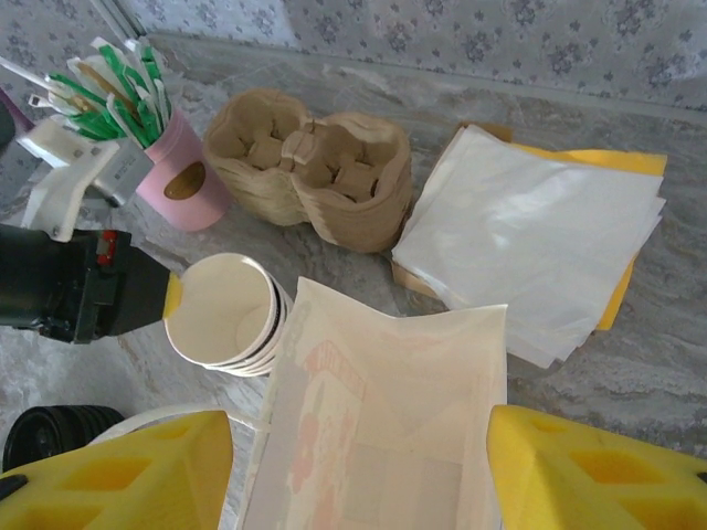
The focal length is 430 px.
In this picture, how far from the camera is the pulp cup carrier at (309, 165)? Around 0.433 m.
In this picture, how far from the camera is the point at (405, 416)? Around 0.440 m.
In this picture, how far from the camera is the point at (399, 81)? Around 0.639 m.
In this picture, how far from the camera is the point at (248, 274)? Around 0.368 m.
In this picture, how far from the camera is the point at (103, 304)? Around 0.250 m.
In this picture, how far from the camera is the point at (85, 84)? Around 0.452 m.
